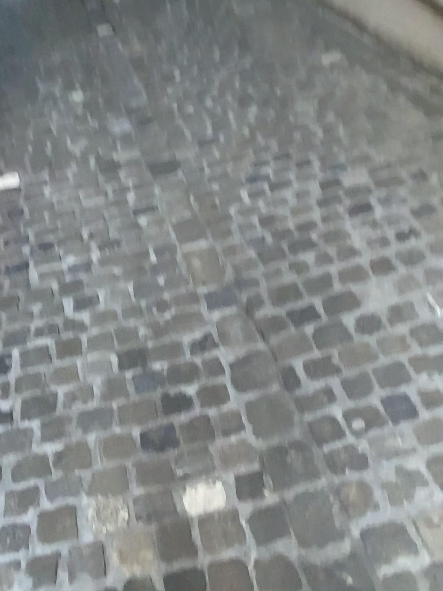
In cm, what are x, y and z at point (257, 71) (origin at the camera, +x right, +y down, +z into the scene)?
(18, -114, 333)

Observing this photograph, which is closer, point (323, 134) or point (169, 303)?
point (169, 303)

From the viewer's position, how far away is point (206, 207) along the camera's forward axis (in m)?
2.39

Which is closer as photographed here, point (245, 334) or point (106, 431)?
point (106, 431)

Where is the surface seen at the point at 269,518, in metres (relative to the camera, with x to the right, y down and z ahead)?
(0.10, 0.48, 1.35)

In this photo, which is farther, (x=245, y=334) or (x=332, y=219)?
(x=332, y=219)

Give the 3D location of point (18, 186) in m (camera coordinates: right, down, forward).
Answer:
(-0.88, -0.47, 2.78)

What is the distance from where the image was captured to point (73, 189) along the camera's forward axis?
8.79 ft

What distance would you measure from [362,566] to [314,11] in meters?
3.48

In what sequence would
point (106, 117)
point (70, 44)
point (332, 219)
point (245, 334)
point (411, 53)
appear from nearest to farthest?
point (245, 334)
point (332, 219)
point (411, 53)
point (106, 117)
point (70, 44)

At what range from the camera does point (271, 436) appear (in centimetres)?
152

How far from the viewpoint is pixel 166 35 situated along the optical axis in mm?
4141

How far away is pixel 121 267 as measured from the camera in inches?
85.1

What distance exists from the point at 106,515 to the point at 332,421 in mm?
565

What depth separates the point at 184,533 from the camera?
4.40 ft

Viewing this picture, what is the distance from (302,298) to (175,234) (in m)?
0.60

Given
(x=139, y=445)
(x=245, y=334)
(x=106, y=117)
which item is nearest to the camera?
(x=139, y=445)

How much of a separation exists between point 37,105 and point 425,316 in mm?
2645

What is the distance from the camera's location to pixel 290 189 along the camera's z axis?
236cm

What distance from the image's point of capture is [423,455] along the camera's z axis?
4.60 feet

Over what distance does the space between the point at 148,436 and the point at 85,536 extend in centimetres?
29

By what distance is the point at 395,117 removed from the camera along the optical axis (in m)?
2.64

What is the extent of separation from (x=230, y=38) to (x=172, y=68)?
46 cm
